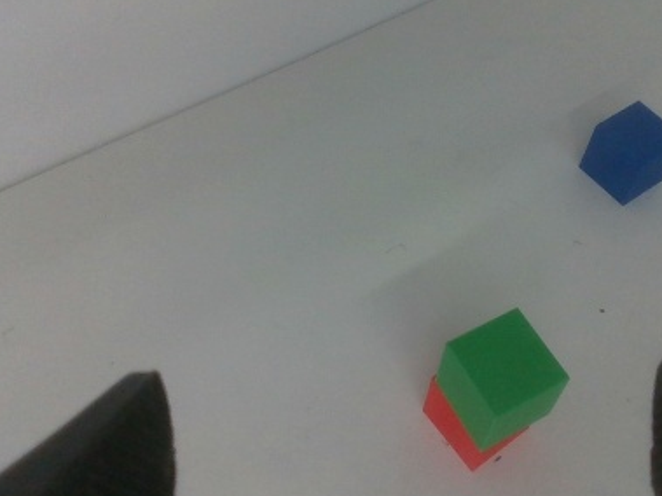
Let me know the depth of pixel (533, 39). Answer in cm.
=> 74.7 cm
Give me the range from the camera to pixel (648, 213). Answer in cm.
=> 61.4 cm
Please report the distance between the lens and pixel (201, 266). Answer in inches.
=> 23.4 in
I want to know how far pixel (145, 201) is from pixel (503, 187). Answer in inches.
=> 11.2 in
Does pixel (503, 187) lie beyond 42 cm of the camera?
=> Yes
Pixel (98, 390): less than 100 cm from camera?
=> Yes
